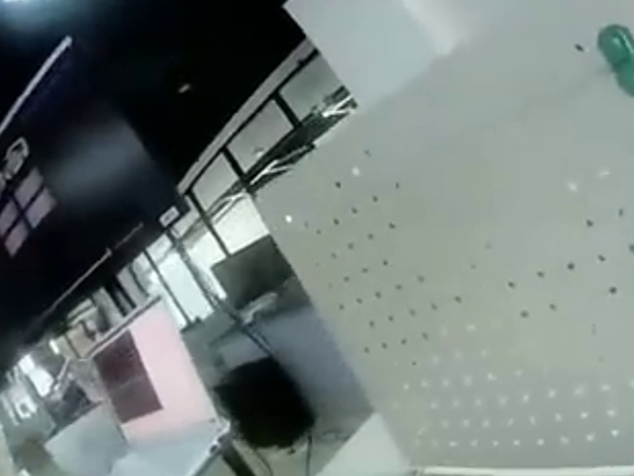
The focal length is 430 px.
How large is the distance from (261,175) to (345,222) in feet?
14.371

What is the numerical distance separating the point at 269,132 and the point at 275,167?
37.9 cm

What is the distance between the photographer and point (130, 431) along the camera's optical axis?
0.758m

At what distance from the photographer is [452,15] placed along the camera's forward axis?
236.3cm

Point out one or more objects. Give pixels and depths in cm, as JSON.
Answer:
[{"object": "white pegboard mounting plate", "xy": [602, 265], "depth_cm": 25.7}]

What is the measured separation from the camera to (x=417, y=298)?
37.3cm

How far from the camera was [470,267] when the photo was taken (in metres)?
0.329

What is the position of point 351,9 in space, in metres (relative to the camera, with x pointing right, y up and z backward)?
(0.270, 1.531, -2.595)

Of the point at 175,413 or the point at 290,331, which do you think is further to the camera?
the point at 290,331

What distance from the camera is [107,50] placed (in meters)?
2.434

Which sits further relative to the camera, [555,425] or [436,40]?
[436,40]

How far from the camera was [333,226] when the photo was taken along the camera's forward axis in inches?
15.87

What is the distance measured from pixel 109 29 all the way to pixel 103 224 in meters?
2.347

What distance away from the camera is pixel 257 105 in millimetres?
4244

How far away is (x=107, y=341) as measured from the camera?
766 mm

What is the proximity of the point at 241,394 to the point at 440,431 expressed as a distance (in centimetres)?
233.3

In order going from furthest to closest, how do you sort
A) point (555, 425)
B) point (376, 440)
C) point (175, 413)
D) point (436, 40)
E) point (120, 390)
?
point (436, 40) > point (120, 390) > point (175, 413) > point (376, 440) > point (555, 425)

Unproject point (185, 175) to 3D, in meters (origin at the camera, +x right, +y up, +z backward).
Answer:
(-1.620, 0.836, -5.310)
